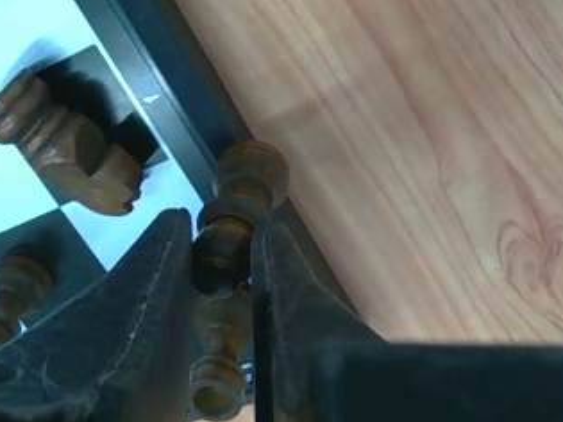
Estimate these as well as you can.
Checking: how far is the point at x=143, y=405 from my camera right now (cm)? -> 8.4
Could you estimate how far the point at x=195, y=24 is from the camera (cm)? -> 17.5
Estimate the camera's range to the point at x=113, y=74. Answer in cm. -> 16.6
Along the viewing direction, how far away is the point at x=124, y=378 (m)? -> 0.074
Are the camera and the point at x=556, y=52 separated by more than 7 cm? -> Yes
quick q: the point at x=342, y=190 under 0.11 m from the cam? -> No
